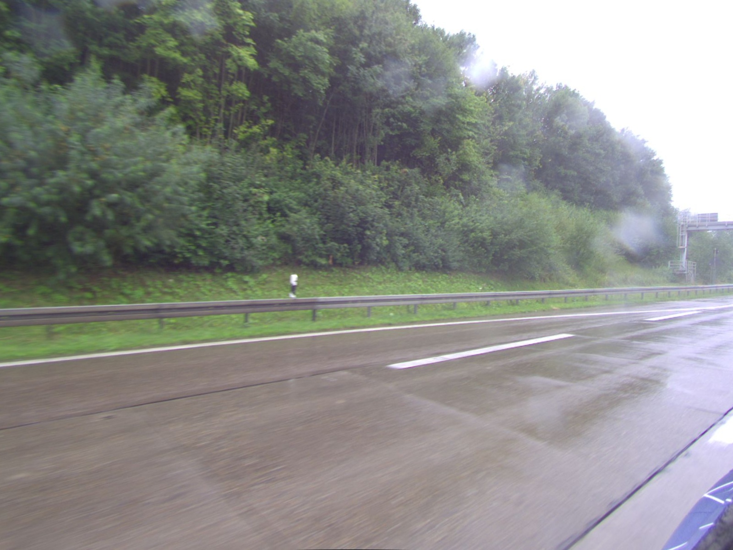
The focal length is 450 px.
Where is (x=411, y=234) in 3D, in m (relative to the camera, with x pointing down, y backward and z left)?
(-1.81, -21.20, -2.07)

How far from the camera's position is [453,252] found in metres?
22.1

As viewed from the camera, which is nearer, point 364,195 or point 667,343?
point 667,343

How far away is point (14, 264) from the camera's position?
11438mm

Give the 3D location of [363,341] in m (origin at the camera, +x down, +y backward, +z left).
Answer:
(1.31, -9.32, 0.07)

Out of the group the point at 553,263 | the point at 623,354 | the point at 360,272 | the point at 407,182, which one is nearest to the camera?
the point at 623,354

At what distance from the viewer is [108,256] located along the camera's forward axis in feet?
37.0

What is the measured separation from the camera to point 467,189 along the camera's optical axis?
2733 cm

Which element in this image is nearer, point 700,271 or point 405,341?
point 405,341

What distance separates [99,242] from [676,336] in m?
13.9

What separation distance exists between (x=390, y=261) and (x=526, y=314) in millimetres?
6837

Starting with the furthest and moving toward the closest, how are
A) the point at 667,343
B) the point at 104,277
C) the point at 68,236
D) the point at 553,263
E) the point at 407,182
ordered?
1. the point at 553,263
2. the point at 407,182
3. the point at 104,277
4. the point at 68,236
5. the point at 667,343

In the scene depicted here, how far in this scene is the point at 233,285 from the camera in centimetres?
1463

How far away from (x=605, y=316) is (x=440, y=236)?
28.2 feet

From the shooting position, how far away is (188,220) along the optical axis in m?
13.9

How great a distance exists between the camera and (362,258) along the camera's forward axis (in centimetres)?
1970

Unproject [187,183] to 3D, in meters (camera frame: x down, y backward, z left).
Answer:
(-2.64, -13.49, 5.39)

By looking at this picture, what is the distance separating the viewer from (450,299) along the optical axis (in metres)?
15.4

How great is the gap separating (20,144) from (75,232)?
2.29 m

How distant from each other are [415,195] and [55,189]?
15626 millimetres

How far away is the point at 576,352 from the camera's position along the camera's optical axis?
28.2 ft

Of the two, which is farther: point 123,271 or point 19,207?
point 123,271

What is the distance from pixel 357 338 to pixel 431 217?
1377 cm
